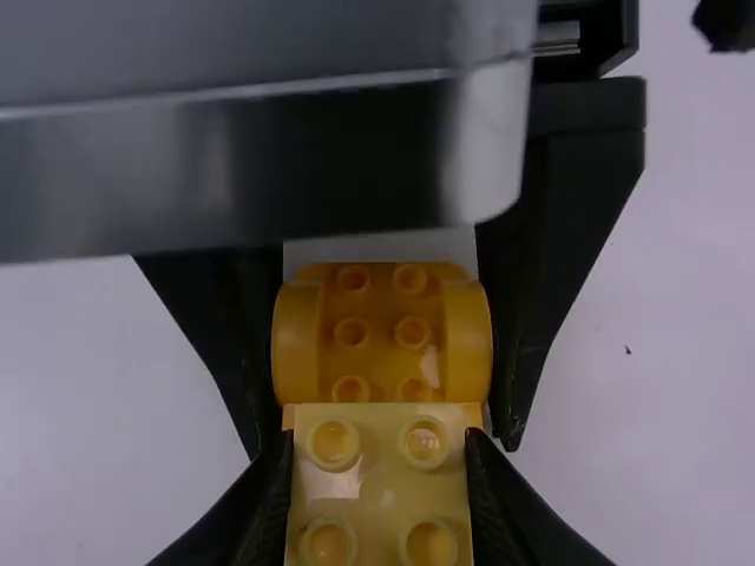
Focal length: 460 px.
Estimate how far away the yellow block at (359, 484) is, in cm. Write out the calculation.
Physical size ≈ 3.1 cm
Opposite edges: (293, 484), (465, 484)
Size in the image = 465 - 293 = 172 px
Depth = focal length · physical size / size in the image = 460 · 3.1 / 172 = 8.3 cm
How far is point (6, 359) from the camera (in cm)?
14.2
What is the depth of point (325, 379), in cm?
11.4
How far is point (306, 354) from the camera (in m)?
0.11
